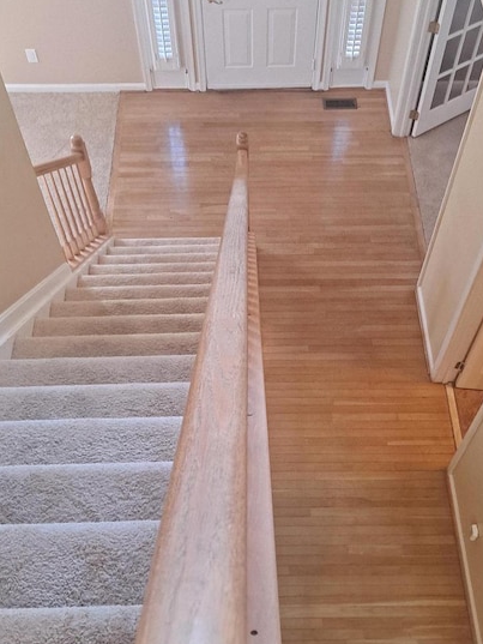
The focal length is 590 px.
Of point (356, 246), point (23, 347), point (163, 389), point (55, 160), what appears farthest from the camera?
point (356, 246)

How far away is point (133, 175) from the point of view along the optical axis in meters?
4.85

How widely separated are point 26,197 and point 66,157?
721 mm

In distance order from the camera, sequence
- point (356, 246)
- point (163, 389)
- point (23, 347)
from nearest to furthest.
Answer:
point (163, 389), point (23, 347), point (356, 246)

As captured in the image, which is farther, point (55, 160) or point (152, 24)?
point (152, 24)

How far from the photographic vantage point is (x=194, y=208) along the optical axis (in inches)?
182

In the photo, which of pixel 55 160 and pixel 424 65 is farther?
pixel 424 65

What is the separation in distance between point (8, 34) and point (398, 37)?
3.23 meters

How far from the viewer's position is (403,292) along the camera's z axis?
3.97m

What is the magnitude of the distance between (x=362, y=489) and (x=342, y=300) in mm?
1359

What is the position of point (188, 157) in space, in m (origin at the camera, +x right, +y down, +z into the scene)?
(-0.43, -1.35, 4.92)

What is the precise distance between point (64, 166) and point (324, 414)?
2.00m

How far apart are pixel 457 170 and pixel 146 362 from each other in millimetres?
1925

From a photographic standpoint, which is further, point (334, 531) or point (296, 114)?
point (296, 114)

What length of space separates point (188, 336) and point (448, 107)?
346cm

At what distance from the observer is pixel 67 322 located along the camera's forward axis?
2792 mm

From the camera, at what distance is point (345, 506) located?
117 inches

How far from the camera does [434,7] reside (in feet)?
13.1

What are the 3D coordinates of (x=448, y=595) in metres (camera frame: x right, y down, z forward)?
(0.96, 1.26, 2.69)

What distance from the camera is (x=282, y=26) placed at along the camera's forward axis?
4.90 metres

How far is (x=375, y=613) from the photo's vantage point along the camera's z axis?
2637mm

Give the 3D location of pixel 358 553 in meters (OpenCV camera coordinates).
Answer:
(0.57, 1.11, 2.81)

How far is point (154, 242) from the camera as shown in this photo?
4.31m
